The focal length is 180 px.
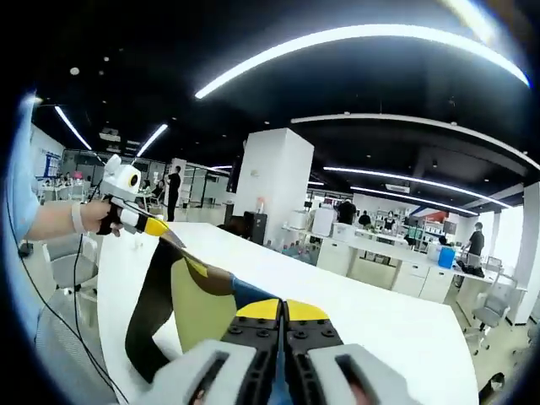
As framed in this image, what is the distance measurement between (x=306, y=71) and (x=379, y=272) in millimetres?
4056

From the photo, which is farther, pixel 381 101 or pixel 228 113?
pixel 228 113

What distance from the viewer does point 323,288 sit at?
0.815 metres

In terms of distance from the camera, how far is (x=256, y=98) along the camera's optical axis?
228.4 cm

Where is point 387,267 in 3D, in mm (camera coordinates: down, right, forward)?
(1294, 2786, 3893)

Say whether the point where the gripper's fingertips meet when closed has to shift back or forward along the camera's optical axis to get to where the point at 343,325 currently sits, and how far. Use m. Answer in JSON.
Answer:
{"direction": "forward", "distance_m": 0.392}

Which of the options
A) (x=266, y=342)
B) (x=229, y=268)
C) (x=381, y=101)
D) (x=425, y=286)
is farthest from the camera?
(x=381, y=101)

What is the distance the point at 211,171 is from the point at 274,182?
342.1 centimetres

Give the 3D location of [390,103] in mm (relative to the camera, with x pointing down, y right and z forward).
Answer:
(-1525, 1474, 1686)

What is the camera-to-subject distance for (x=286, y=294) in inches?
28.17

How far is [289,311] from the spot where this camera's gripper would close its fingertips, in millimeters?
38

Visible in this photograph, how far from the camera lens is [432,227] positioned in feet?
14.913

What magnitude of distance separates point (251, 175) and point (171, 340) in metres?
3.094

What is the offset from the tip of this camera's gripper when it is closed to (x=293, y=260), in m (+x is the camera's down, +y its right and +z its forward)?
(0.242, 0.079, 1.074)

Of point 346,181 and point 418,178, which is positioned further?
point 346,181

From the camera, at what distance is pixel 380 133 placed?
8.242ft

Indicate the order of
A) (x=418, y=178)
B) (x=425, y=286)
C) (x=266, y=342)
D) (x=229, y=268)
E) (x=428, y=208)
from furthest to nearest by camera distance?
1. (x=428, y=208)
2. (x=418, y=178)
3. (x=425, y=286)
4. (x=229, y=268)
5. (x=266, y=342)

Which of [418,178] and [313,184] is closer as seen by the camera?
[418,178]

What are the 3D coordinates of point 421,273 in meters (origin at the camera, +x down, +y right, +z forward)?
(0.694, 1.728, 1.594)

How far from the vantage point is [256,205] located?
3.030 m

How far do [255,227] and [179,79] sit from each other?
2675 millimetres

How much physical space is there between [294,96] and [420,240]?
5.181m

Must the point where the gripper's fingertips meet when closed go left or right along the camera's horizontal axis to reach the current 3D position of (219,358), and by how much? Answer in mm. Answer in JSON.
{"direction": "left", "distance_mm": 35}

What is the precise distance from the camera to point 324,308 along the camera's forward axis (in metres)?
0.632

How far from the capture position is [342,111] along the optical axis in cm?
225.6

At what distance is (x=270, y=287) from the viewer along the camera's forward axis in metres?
0.757

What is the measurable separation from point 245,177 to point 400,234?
4.966 meters
